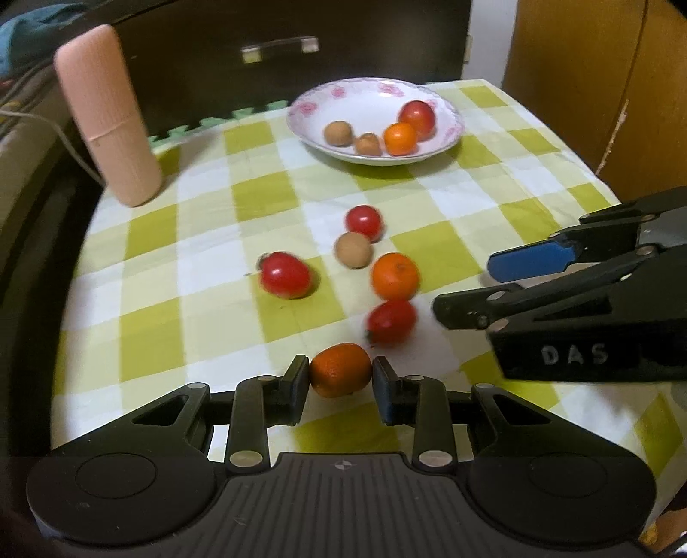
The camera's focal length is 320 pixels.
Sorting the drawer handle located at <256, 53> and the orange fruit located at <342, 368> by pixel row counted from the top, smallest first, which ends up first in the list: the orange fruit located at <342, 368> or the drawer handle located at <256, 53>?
the drawer handle

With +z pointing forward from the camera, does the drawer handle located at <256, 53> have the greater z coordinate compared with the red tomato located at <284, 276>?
yes

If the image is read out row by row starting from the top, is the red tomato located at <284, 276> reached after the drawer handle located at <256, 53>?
yes

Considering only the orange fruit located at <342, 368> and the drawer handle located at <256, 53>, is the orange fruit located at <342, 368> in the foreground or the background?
the foreground

